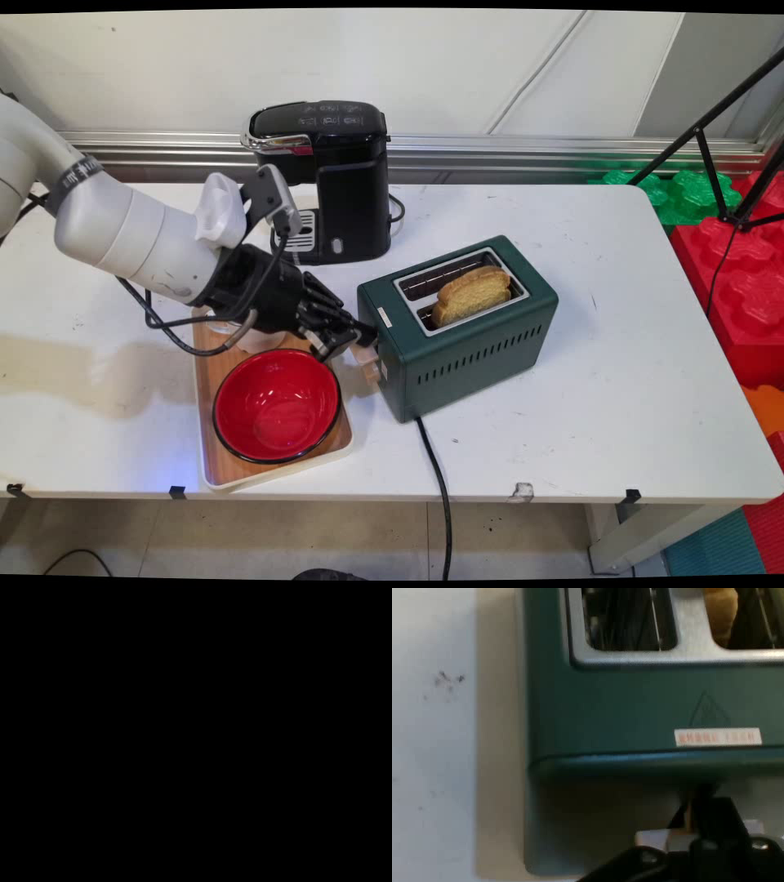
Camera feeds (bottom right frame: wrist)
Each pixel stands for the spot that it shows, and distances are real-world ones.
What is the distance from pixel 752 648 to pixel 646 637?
0.154 feet

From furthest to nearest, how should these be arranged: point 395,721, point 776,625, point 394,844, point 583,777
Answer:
1. point 395,721
2. point 394,844
3. point 776,625
4. point 583,777

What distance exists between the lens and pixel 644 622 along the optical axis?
0.25 metres

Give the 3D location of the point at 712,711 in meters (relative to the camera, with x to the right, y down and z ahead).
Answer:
(0.043, -0.008, 0.191)

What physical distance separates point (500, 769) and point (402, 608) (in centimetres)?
14.2

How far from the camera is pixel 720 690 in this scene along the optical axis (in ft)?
0.64

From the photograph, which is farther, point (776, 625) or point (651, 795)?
point (776, 625)

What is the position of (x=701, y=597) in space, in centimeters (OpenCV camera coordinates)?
(4.4, -5.3, 21.4)

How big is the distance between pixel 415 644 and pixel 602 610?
134mm

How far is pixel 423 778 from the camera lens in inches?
13.48

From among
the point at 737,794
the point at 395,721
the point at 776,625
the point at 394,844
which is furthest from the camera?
the point at 395,721

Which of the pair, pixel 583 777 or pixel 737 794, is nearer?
pixel 583 777

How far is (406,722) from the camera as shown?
14.10 inches

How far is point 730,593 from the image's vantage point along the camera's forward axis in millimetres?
217

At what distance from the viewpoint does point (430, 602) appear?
1.318ft

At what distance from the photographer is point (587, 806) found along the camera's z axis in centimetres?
20.3

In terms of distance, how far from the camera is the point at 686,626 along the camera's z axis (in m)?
0.21

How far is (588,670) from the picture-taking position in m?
0.20

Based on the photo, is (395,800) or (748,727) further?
(395,800)

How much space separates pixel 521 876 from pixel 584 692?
16.5cm

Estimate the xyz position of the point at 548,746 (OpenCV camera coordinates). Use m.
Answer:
(-0.013, 0.004, 0.183)

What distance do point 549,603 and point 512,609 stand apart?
0.20m

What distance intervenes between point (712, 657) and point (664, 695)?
2.5cm
